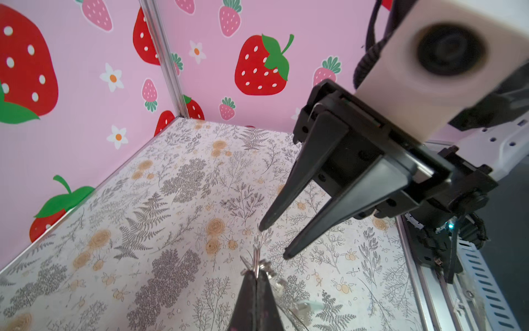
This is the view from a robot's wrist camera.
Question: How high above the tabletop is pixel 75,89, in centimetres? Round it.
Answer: Its height is 19 centimetres.

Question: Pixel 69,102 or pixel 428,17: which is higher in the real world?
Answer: Pixel 428,17 is higher.

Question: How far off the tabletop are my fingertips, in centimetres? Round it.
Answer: The drop is 25 centimetres.

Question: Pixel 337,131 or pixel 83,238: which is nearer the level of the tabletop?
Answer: It's pixel 83,238.

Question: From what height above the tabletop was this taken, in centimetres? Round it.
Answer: The camera is at 35 centimetres.

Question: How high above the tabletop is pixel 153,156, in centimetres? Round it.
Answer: It's 0 centimetres up.

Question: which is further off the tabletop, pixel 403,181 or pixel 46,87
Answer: Pixel 403,181 is higher.

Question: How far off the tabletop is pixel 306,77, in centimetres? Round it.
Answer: Its height is 15 centimetres.

